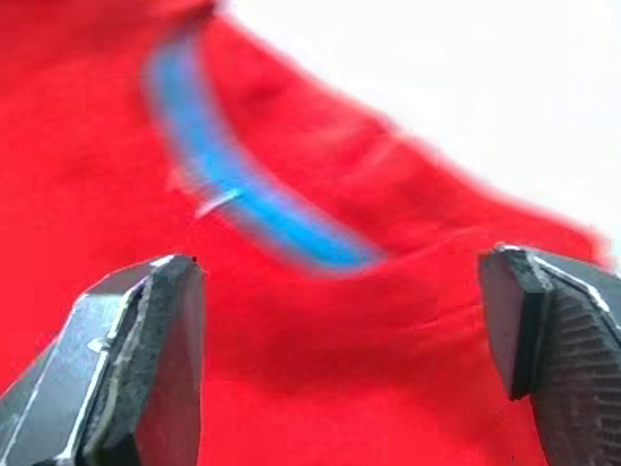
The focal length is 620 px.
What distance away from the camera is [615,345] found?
0.068 meters

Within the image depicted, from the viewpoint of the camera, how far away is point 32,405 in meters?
0.061

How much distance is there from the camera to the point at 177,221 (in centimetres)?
15.2

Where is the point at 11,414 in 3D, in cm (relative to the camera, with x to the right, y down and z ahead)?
(-2.9, 1.8, 6.0)

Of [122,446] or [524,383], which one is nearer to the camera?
[122,446]

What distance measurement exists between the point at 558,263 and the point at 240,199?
8.9 cm

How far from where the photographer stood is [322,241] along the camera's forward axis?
5.68 inches

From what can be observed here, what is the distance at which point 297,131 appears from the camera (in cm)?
17.2

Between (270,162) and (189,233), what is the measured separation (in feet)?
0.101

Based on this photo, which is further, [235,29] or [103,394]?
[235,29]

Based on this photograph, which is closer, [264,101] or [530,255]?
[530,255]

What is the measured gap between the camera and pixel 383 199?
0.154m

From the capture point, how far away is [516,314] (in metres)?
0.084

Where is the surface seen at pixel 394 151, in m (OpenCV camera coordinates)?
(0.022, -0.022, 0.164)

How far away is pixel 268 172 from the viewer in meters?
0.163

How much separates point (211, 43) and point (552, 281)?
144 mm

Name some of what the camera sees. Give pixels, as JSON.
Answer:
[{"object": "collar", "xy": [241, 181]}]
